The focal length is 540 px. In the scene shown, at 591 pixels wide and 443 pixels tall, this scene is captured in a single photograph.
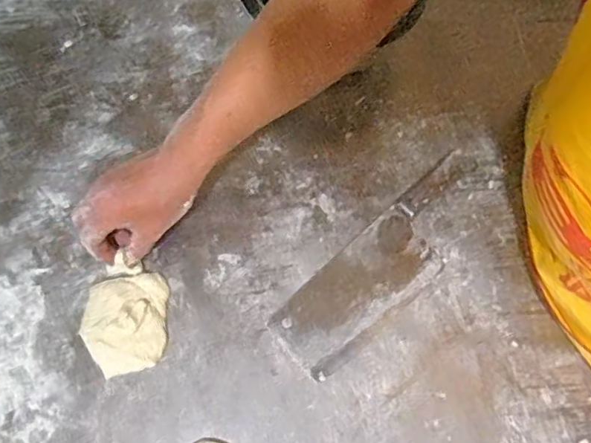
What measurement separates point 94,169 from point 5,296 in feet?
0.507

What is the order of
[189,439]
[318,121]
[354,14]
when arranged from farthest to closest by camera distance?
1. [318,121]
2. [189,439]
3. [354,14]

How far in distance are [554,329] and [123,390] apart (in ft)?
1.329

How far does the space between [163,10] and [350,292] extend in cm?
40.4

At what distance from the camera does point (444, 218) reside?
1.816 feet

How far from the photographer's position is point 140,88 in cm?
59.6

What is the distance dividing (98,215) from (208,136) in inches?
4.65

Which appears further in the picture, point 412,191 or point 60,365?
point 412,191

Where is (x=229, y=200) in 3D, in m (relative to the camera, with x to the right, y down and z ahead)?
(-0.069, -0.022, 0.553)

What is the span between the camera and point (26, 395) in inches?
18.22

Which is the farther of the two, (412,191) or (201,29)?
(201,29)

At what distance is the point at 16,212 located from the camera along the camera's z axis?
1.735ft

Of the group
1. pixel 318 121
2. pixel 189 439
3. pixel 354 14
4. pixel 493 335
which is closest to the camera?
pixel 354 14

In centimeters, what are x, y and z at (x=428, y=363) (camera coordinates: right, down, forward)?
(12.2, 13.0, 49.9)

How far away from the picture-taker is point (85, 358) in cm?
47.8

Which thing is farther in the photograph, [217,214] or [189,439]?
[217,214]

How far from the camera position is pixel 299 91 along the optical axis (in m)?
0.441

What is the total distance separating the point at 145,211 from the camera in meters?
0.454

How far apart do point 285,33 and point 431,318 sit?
291 millimetres

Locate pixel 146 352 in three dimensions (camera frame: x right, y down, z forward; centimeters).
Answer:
(-13.4, 11.7, 47.2)

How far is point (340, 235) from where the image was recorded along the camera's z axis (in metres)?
0.540

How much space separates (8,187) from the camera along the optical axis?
21.17 inches

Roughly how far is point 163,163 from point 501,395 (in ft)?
1.198
